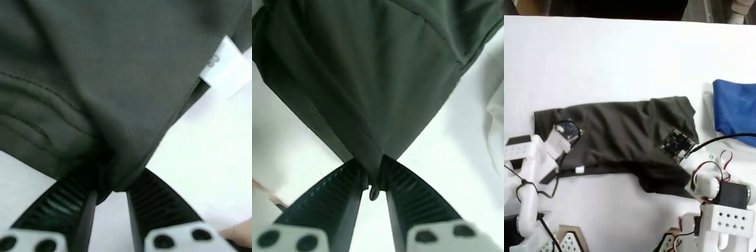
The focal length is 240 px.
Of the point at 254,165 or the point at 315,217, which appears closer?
the point at 315,217

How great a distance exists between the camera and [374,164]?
5.02 inches

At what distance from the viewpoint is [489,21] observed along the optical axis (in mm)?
179

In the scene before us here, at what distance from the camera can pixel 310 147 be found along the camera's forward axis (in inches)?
7.04

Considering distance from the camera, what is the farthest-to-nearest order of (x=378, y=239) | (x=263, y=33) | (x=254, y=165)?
(x=378, y=239)
(x=254, y=165)
(x=263, y=33)

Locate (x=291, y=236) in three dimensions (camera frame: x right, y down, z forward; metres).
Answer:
(-0.026, 0.033, 0.072)

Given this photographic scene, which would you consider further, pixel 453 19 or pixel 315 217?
pixel 453 19

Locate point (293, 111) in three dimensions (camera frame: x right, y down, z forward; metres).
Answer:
(-0.056, -0.010, 0.160)

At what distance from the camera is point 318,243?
71 mm

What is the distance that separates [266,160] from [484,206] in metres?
0.204

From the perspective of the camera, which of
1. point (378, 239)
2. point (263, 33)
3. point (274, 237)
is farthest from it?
point (378, 239)

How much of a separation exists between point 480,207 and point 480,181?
0.094 feet

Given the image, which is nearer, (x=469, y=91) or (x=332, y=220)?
(x=332, y=220)

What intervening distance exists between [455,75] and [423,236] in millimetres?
145

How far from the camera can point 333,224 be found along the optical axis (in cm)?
8.3

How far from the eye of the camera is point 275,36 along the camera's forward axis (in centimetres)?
14.4

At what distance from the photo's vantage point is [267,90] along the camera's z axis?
163 millimetres

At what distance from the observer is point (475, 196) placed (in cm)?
22.9

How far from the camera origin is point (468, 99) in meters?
0.202

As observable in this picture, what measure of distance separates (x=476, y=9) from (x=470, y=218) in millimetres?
190

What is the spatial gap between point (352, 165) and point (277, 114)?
0.258 feet

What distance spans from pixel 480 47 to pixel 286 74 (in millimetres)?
145

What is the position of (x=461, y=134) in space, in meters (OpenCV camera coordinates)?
(0.075, 0.007, 0.208)
